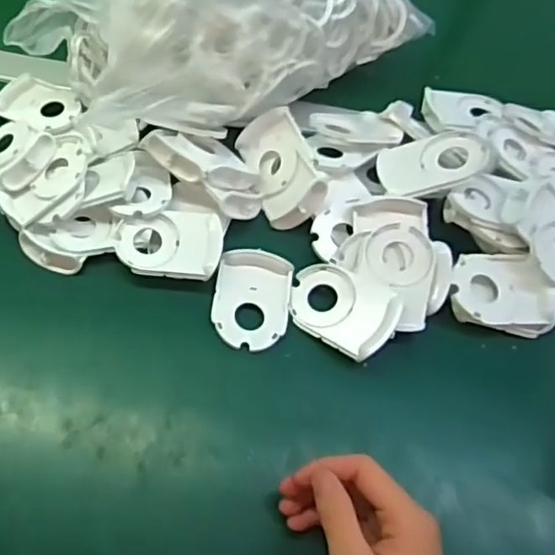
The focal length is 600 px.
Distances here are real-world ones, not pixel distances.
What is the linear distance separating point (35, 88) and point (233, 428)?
0.38 metres

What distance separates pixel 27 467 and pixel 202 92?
1.093 feet

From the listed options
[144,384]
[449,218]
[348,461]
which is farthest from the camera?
[449,218]

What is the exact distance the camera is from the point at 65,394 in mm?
418

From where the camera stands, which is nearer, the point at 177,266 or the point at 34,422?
the point at 34,422

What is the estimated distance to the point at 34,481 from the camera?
0.39 m

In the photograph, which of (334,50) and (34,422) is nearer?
(34,422)

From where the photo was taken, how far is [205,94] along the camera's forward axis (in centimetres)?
51.7

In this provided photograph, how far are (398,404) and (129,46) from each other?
0.34 metres

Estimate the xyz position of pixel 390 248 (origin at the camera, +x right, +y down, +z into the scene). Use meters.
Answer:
(0.085, -0.026, 0.508)

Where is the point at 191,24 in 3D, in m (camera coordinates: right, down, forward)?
(-0.076, -0.219, 0.504)

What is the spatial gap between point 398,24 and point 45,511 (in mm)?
524

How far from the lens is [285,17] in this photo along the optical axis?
0.51 meters

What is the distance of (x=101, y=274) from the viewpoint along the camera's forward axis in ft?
1.53

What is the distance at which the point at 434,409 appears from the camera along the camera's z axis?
18.76 inches

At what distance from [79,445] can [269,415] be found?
0.448 feet

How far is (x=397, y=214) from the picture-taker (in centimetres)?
52.2

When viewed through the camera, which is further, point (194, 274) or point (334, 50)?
point (334, 50)

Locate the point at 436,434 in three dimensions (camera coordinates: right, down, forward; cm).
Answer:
(10.8, 11.1, 46.7)

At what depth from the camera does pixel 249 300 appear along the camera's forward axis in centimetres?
48.2

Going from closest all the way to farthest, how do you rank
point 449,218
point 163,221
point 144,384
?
point 144,384
point 163,221
point 449,218

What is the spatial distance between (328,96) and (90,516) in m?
2.02

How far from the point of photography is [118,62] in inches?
17.78
